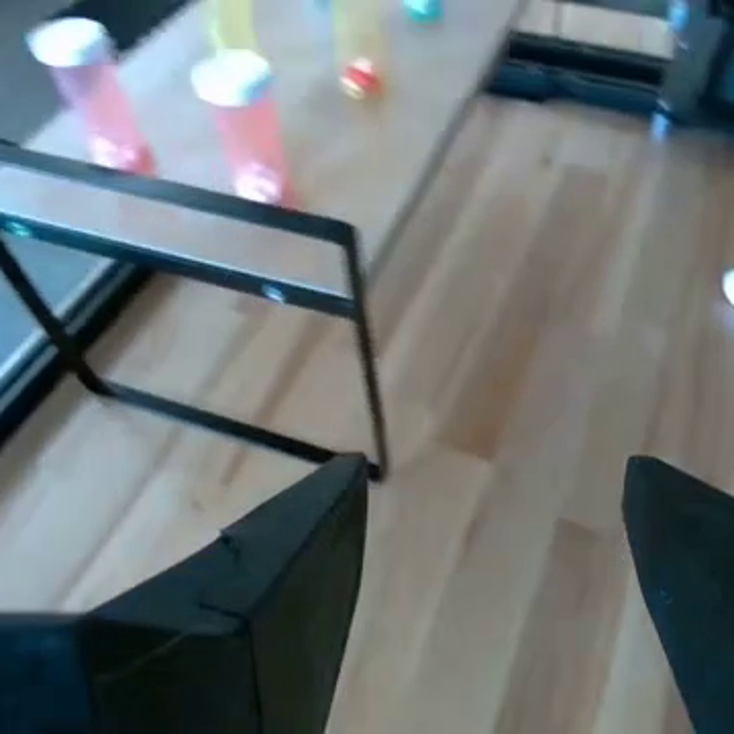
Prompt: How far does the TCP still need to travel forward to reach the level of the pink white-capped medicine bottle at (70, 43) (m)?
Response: 0.196 m.

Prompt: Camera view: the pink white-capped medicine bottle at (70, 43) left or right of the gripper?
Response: Left.

